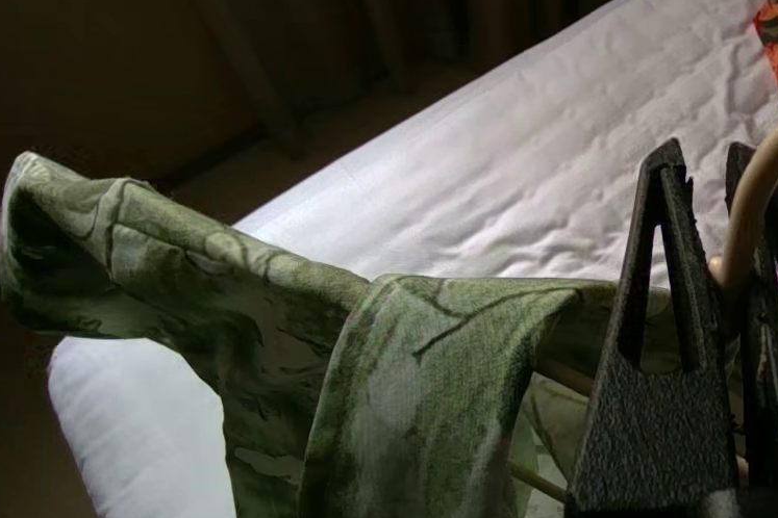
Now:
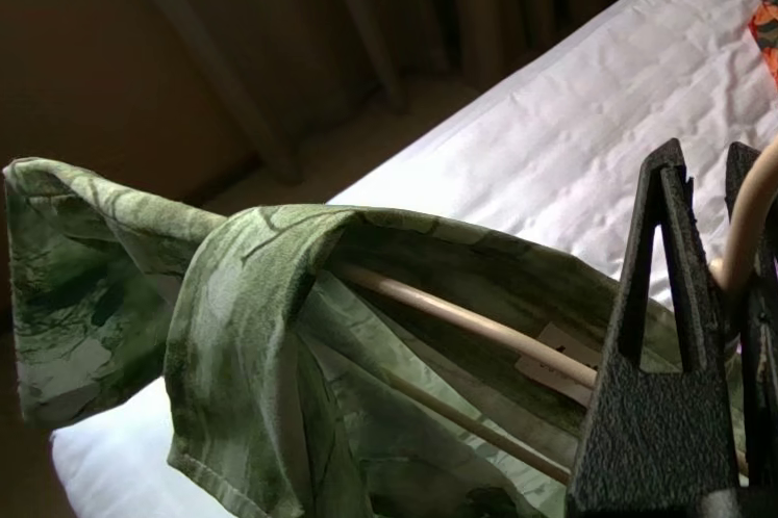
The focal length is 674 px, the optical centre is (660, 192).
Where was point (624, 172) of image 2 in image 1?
[624, 150]
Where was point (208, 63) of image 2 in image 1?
[219, 33]
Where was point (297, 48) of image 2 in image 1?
[307, 24]
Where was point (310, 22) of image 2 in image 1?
[323, 0]
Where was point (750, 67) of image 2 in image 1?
[752, 60]
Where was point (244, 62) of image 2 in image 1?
[254, 35]
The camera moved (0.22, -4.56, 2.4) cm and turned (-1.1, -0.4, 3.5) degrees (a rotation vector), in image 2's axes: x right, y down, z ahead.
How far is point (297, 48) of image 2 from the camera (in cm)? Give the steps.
Match in image 1: (307, 24)
Lens distortion: small
With the camera's turn undone = (307, 24) rotated by (1.1, 0.4, -3.5) degrees = (301, 33)
Shift in y = 33 - 48 = -15 px
Pixels from centre = 33 - 192 = -159 px
Depth = (focal length * move down - pixels from centre * move ahead) / shift = (674 * (-4.56) - (-159) * 2.4) / (-15) = (-3073.44 - (-381.6)) / (-15) = -2691.84 / (-15) = 179.5 cm
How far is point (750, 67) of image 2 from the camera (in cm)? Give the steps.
Match in image 1: (752, 60)
Lens distortion: small
With the camera's turn undone = (752, 60) rotated by (1.1, 0.4, -3.5) degrees = (749, 41)
Shift in y = 41 - 67 = -26 px
Pixels from centre = 41 - 192 = -151 px
Depth = (focal length * move down - pixels from centre * move ahead) / shift = (674 * (-4.56) - (-151) * 2.4) / (-26) = (-3073.44 - (-362.4)) / (-26) = -2711.04 / (-26) = 104.3 cm
